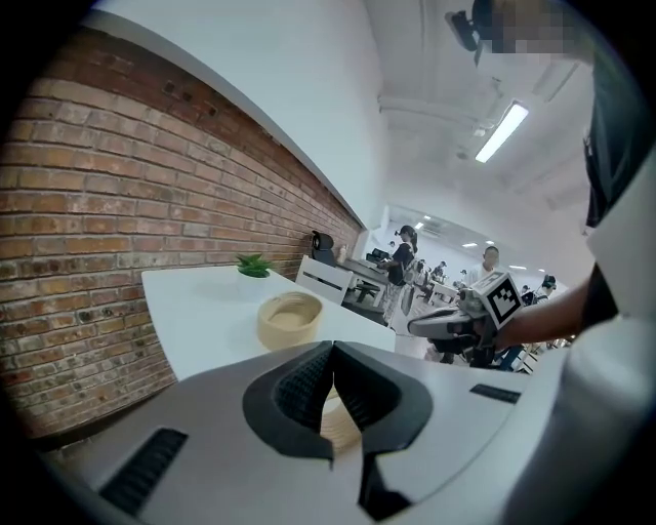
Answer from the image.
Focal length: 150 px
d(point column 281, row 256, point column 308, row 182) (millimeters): 604
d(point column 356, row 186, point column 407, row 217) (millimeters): 3195
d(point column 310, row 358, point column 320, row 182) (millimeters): 1382
